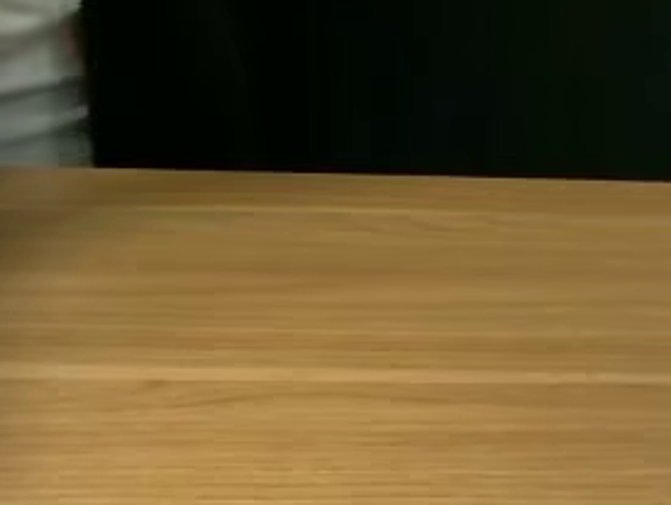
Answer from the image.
[request] Estimate how far the surface at (x=303, y=276) lies from the surface at (x=203, y=267) in the physical scene.
[reply] 55mm
[request] what depth is the surface at (x=520, y=401) at
[reply] 432mm
[request] does the surface at (x=132, y=325) sit closer to the lens than the surface at (x=408, y=218) does
True or false?
[reply] true
[request] From where this photo was taken, how far away is the surface at (x=225, y=323)?
[reply] 474mm
[request] Measure the surface at (x=408, y=218) to the surface at (x=520, y=401), straight line.
[reply] 183mm
